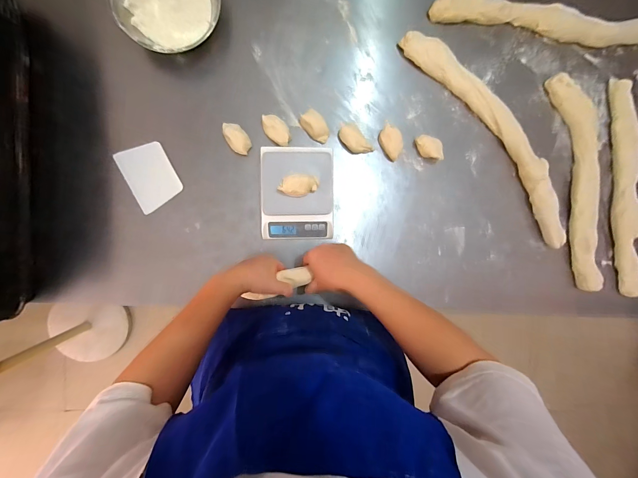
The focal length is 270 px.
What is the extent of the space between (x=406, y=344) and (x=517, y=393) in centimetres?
14.4

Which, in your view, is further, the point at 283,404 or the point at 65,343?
the point at 65,343

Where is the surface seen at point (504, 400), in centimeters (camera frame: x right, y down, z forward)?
(18.8, 16.3, 27.5)

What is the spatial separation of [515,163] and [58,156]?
3.177ft

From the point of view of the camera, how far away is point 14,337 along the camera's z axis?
143.5 cm

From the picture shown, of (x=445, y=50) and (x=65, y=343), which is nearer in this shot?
(x=445, y=50)

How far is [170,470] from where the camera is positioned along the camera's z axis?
189mm

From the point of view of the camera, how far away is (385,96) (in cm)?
58.5

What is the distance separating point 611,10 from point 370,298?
0.960 meters

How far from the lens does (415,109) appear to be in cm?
59.2

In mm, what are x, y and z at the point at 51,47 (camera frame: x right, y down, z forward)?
(-553, -395, 562)

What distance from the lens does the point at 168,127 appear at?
546 millimetres

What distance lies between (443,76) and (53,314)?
69.51 inches

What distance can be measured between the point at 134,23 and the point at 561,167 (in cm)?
94.8

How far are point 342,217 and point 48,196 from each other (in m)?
0.608

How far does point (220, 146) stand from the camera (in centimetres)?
55.4

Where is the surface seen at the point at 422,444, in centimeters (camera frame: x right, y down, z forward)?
(7.8, 15.3, 20.3)

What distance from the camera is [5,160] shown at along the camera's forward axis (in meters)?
0.471

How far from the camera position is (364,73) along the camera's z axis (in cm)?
58.0

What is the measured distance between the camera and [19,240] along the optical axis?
1.660 ft

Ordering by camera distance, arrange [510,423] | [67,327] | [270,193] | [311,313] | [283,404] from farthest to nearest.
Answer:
[67,327]
[270,193]
[311,313]
[510,423]
[283,404]

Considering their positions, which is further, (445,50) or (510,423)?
(445,50)

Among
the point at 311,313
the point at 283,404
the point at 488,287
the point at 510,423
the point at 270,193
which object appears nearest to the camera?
the point at 283,404
